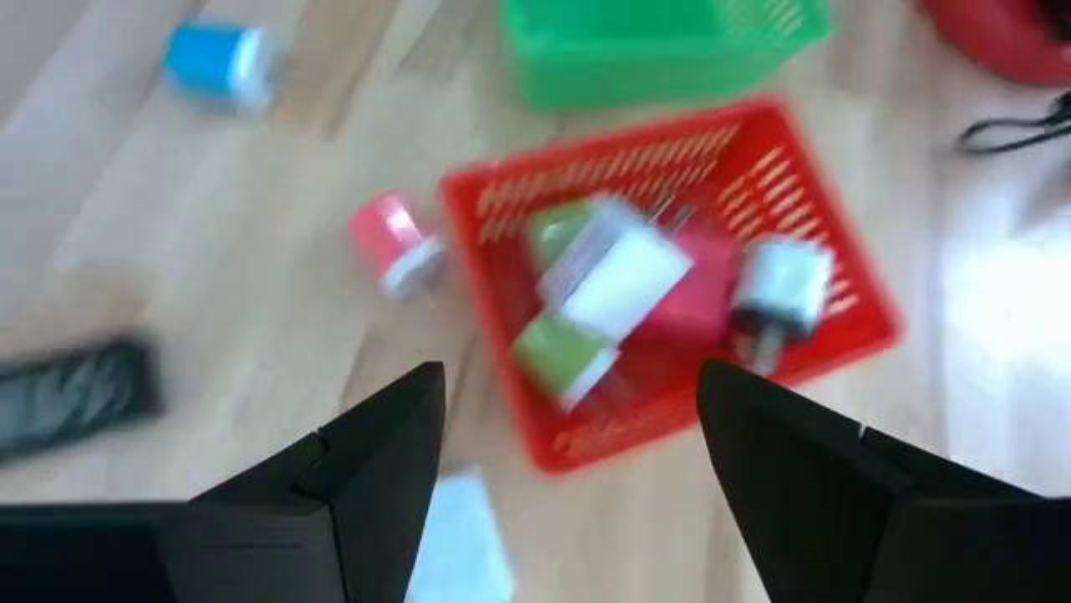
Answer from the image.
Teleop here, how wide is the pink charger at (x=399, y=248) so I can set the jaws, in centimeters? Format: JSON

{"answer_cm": 2.7}

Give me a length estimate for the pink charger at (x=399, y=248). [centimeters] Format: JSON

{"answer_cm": 4.0}

